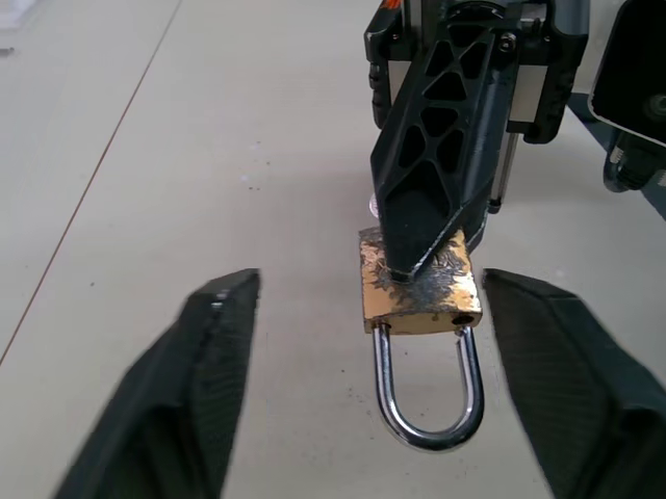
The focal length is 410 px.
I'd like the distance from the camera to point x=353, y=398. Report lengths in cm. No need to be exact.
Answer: That's 17cm.
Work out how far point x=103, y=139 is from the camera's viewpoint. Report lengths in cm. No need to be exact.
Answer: Roughly 29cm.
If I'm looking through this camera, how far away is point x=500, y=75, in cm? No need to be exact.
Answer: Roughly 11cm.
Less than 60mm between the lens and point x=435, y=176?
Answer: no
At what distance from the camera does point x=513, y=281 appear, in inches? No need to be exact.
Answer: It's roughly 4in from the lens.
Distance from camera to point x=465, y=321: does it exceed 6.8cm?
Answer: yes
